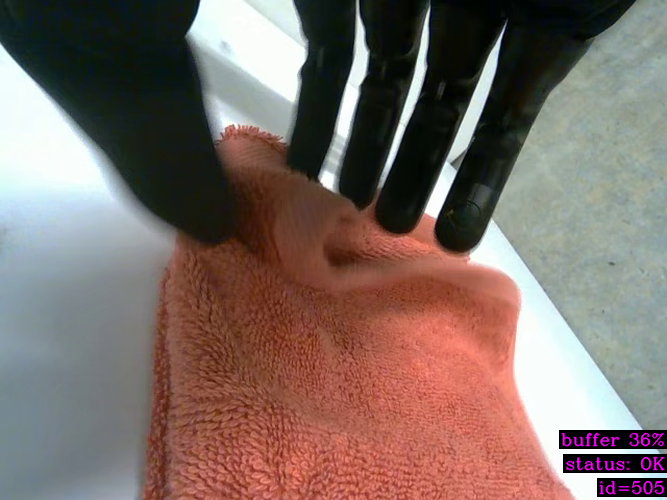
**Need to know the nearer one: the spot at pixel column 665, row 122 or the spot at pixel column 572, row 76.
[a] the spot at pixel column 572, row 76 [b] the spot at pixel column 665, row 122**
b

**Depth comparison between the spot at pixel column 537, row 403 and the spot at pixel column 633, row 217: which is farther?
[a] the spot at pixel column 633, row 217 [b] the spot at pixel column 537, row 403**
a

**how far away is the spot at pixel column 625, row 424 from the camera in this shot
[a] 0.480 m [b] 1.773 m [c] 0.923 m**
a

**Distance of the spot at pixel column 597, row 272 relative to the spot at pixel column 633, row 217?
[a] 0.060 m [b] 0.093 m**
b

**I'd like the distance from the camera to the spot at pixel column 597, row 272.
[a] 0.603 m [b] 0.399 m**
a

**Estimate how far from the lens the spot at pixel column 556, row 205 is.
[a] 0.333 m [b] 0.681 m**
b

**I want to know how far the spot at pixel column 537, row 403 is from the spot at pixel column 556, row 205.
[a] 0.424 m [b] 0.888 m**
a

